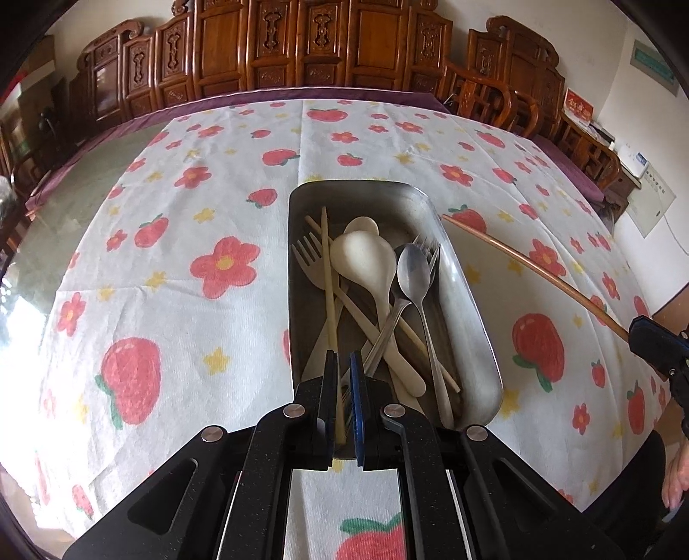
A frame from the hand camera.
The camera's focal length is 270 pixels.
I wonder if point (404, 461) is further away from the camera than point (413, 253).
=> No
Point (310, 278) and point (513, 194): distance? Measure in inches.
=> Approx. 14.3 in
Which of these is closer to the viewer: point (291, 141) or point (153, 425)?
=> Point (153, 425)
point (513, 194) or point (310, 278) nearer to camera
=> Point (310, 278)
